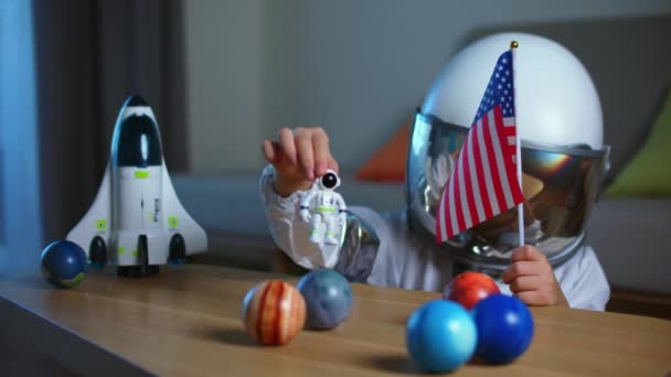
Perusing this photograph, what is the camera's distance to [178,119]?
306cm

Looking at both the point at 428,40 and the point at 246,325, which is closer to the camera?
the point at 246,325

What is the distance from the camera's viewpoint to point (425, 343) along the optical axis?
24.6 inches

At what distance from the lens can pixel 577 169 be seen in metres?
1.21

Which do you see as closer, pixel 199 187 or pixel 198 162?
pixel 199 187

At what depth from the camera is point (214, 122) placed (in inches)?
136

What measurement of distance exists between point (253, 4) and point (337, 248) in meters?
2.74

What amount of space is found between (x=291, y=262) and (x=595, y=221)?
0.98 meters

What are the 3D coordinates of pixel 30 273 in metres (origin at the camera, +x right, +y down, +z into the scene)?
(-0.43, 0.12, 1.13)

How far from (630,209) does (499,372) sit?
4.51 ft

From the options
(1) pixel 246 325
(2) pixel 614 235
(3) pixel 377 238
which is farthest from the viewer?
(2) pixel 614 235

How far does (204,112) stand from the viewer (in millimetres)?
3395

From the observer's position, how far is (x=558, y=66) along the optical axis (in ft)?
4.06

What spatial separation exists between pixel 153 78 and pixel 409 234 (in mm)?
1882

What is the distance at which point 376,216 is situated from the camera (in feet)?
4.45

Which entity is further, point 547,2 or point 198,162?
point 198,162

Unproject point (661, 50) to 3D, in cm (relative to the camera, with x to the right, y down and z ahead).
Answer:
(102, -43, 248)

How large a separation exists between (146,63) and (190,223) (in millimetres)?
1882

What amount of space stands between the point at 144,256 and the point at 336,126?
2.34 meters

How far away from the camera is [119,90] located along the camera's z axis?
284cm

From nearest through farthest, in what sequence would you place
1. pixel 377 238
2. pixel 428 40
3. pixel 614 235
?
pixel 377 238 < pixel 614 235 < pixel 428 40

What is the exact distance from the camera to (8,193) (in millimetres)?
2705

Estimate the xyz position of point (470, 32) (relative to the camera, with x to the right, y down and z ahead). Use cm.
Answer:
(51, -59, 298)
